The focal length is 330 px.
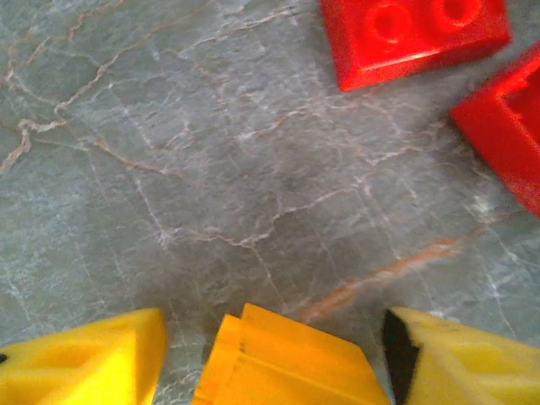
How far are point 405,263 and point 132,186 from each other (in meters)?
0.087

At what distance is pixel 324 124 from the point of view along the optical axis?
0.100 m

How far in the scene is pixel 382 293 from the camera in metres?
0.102

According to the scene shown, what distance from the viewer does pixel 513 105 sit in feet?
0.261

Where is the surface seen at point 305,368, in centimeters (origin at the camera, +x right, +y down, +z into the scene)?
(0.9, 3.8, 7.5)

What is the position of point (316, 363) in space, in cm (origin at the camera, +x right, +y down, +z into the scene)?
(1.2, 3.9, 8.0)

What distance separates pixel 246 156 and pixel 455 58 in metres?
0.064

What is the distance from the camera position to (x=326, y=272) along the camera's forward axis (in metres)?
0.102

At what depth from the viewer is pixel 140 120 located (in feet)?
0.328

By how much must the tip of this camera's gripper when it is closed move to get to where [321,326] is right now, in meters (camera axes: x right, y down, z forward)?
(0.016, 0.004, 0.010)

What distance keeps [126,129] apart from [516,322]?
134mm

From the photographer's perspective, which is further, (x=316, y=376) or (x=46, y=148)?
(x=46, y=148)

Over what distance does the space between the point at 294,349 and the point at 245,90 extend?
0.073 m

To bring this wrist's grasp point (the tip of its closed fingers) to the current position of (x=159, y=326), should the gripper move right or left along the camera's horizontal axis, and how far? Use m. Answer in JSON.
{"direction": "left", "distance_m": 0.033}

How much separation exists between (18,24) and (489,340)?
150 millimetres

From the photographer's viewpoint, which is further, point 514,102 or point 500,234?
point 500,234

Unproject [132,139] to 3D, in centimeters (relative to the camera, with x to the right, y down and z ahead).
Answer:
(-4.1, -1.9, 10.0)

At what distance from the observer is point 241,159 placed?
0.330ft

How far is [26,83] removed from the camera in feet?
0.328

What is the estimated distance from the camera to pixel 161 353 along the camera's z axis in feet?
0.323

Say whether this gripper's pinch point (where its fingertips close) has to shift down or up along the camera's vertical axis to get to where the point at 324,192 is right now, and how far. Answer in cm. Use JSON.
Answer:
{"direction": "up", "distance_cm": 3.8}

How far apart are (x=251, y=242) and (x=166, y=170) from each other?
3.4 cm

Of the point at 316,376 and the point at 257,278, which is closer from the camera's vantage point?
the point at 316,376

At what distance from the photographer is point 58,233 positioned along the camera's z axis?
0.336 feet

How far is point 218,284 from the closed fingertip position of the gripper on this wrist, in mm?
21
